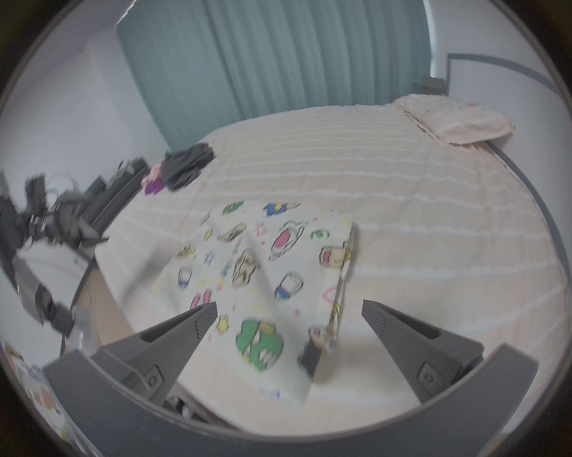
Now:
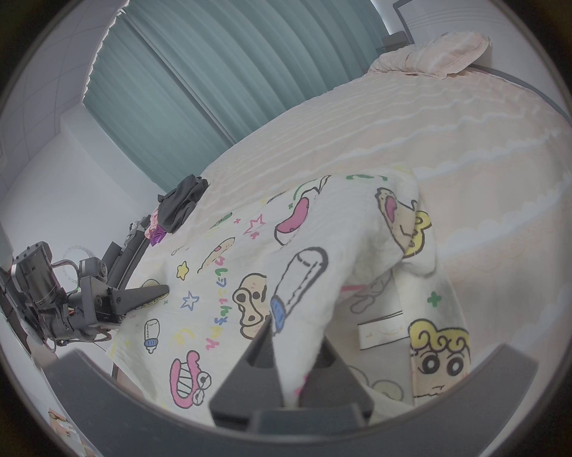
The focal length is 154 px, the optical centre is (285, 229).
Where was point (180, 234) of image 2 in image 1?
[181, 195]
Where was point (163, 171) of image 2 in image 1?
[168, 118]
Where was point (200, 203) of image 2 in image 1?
[204, 173]
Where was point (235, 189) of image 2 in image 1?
[239, 177]
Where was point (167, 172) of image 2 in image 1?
[172, 120]
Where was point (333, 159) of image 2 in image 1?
[313, 190]
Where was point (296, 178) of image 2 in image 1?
[286, 193]
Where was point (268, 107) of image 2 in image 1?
[292, 93]
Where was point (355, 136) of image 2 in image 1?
[336, 177]
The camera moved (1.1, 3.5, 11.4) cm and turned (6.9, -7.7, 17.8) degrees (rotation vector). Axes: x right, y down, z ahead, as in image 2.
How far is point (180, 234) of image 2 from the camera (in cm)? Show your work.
In image 1: (181, 195)
Lens distortion: too large to triangulate
Estimated depth ~ 42.3 cm
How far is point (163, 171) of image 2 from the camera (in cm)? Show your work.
In image 1: (168, 118)
Lens distortion: too large to triangulate
Estimated depth ~ 177.7 cm
